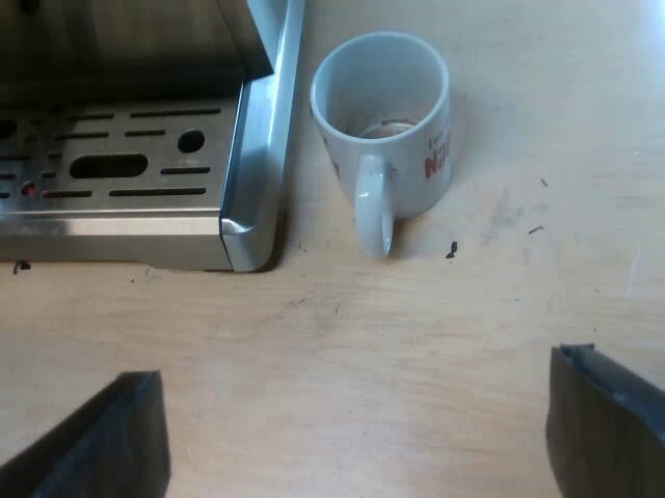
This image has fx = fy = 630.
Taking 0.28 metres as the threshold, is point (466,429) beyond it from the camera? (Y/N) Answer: Y
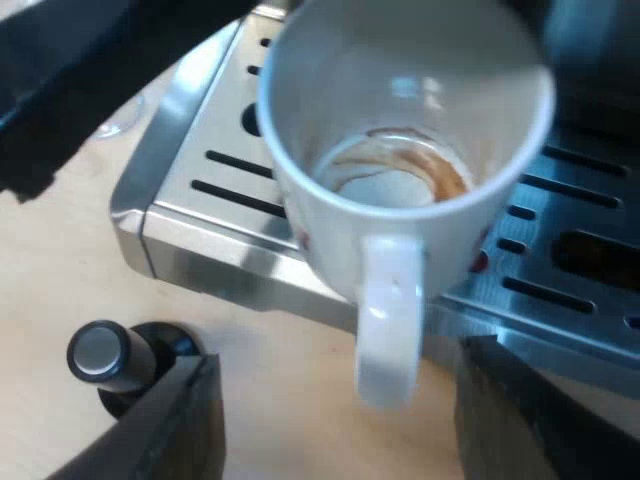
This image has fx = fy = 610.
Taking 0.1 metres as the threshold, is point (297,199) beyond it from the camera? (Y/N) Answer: Y
